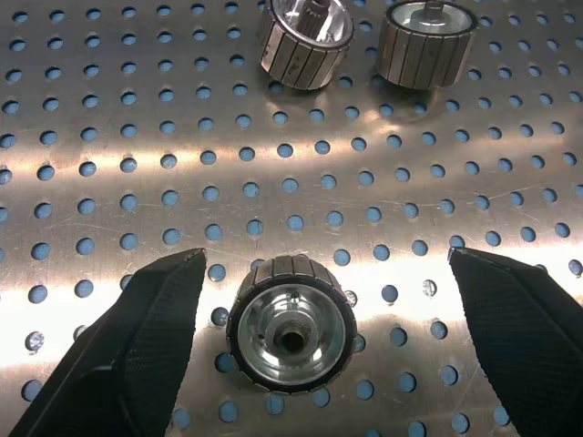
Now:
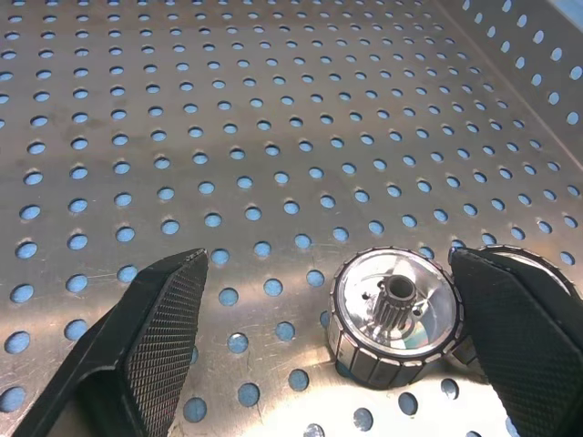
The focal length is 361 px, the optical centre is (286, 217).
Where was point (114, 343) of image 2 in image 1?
on the gripper
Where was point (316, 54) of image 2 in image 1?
out of view
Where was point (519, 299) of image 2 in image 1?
on the gripper
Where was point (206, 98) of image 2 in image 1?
out of view
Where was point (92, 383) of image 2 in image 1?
on the gripper
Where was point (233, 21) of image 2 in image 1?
out of view
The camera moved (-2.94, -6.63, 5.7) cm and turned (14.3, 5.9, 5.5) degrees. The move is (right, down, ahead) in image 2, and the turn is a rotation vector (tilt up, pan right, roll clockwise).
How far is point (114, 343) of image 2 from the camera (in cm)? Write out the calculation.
In image 1: it moves with the camera, so can't triangulate
Estimated depth ≈ 6.1 cm
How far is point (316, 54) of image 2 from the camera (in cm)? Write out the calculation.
In image 1: out of view, so can't triangulate
Estimated depth ≈ 22.2 cm
